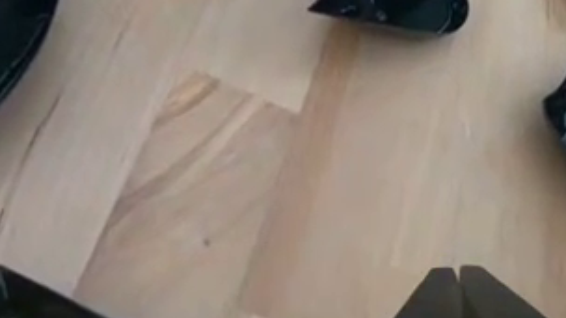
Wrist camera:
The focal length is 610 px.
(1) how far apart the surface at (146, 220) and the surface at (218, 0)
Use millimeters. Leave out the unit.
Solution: 95
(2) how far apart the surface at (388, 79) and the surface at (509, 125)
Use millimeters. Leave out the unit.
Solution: 63
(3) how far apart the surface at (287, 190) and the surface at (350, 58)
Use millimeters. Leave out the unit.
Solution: 69
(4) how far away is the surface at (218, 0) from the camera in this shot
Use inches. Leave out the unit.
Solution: 9.8
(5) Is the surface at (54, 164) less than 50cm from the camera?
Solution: Yes
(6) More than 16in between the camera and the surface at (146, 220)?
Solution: No
